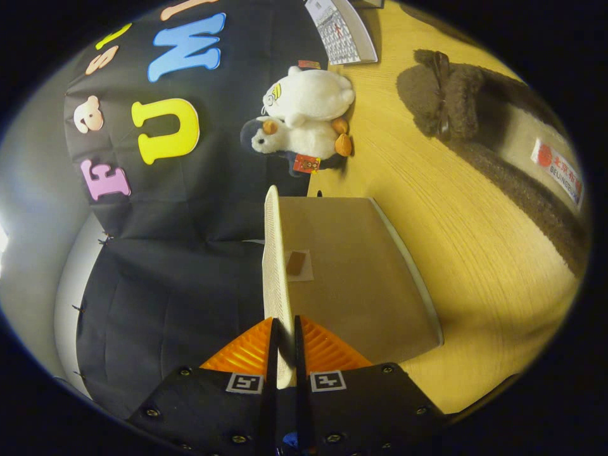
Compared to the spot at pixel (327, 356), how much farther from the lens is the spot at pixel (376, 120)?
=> 18.8 cm
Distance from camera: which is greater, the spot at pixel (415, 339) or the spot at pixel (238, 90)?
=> the spot at pixel (238, 90)
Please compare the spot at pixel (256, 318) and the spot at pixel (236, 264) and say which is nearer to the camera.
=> the spot at pixel (256, 318)
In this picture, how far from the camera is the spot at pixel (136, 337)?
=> 57.5 cm
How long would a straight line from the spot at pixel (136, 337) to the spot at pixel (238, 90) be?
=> 123.1 cm
